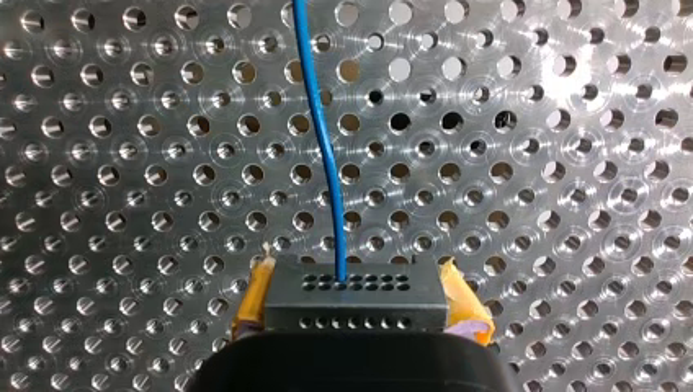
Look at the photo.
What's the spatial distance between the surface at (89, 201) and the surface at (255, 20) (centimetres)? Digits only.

10.4

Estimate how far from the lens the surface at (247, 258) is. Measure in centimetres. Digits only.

21.2

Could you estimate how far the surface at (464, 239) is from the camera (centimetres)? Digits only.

20.5

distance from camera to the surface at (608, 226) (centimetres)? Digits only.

20.1

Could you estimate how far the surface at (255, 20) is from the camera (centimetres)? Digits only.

18.4

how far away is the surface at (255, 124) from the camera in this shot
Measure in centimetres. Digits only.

20.4

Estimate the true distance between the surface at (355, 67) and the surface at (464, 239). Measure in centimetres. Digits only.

8.3

